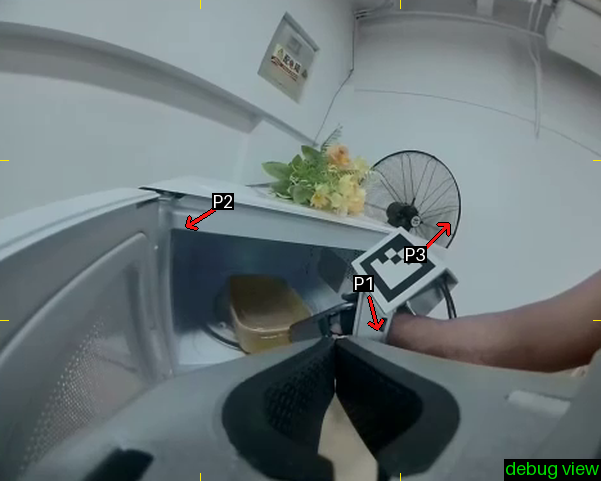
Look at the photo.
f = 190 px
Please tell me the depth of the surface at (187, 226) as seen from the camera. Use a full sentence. By my estimate, the surface at (187, 226) is 17 centimetres from the camera.
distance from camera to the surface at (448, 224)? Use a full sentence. By my estimate, the surface at (448, 224) is 96 centimetres from the camera.
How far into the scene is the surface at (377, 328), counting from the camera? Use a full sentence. Relative to the camera, the surface at (377, 328) sits at a depth of 14 centimetres.
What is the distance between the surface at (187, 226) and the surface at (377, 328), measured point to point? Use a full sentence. The surface at (377, 328) lies at a distance from the surface at (187, 226) of about 19 centimetres.
